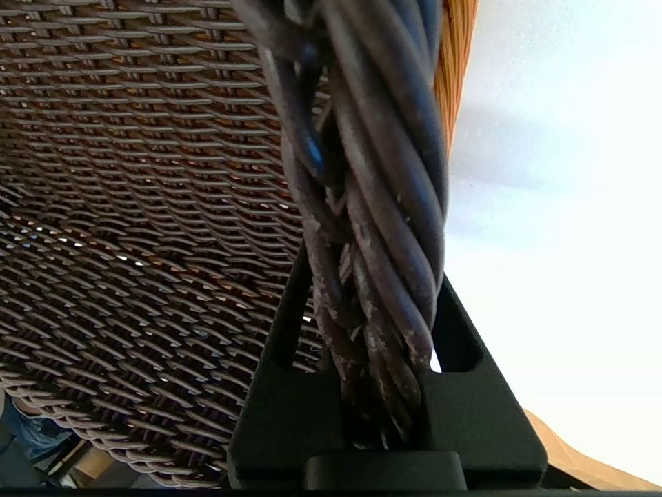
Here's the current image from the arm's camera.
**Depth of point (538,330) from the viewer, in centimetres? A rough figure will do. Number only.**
38

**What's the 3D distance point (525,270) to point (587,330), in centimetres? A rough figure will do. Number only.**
8

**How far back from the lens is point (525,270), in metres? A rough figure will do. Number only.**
0.36

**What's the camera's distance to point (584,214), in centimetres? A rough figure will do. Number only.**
33

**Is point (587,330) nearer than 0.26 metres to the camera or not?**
no

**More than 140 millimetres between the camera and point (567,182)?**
yes

